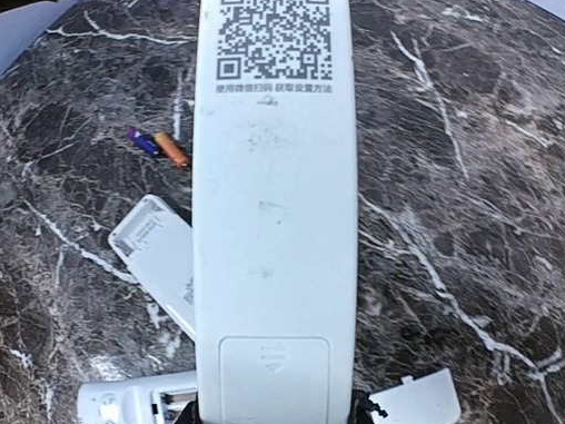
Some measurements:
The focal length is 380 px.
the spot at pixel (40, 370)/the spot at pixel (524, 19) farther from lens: spot at pixel (524, 19)
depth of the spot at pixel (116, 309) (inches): 10.4
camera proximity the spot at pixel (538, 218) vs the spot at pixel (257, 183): spot at pixel (257, 183)
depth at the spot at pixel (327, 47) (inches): 3.1
